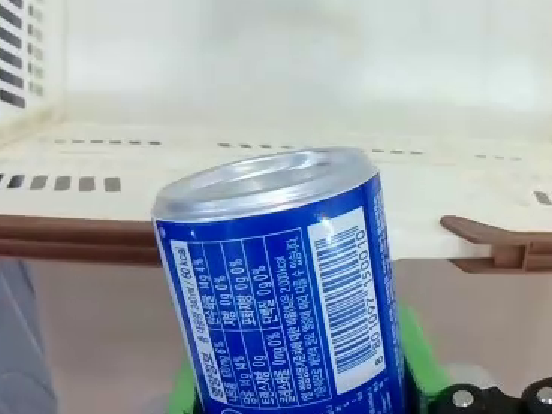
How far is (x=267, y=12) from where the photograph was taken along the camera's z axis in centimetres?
33.3

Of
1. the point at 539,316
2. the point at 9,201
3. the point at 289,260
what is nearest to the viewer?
the point at 289,260

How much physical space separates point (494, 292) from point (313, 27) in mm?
255

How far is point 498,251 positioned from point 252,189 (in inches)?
4.70

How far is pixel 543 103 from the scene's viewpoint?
1.150ft

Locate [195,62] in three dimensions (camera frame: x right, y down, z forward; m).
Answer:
(-0.052, -0.093, 0.338)

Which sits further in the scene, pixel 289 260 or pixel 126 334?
pixel 126 334

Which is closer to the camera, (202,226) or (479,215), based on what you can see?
(202,226)

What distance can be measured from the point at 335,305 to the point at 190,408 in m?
0.043

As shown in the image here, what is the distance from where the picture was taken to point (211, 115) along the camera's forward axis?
348 millimetres

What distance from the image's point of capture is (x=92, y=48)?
33.1 centimetres

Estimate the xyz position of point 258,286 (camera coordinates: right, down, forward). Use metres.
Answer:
(-0.003, 0.015, 0.102)

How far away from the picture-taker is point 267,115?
1.149 ft

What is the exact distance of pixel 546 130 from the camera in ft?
1.167

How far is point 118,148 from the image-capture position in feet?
0.913

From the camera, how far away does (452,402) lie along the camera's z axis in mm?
104

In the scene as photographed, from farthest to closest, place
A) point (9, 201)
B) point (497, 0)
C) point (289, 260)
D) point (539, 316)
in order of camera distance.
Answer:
point (539, 316)
point (497, 0)
point (9, 201)
point (289, 260)

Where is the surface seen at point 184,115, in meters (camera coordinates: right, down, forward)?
(-0.060, -0.059, 0.347)

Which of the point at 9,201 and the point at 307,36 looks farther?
the point at 307,36

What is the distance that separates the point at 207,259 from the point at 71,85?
27.8cm

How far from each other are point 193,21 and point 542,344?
1.296 ft

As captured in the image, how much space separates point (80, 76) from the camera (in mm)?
335
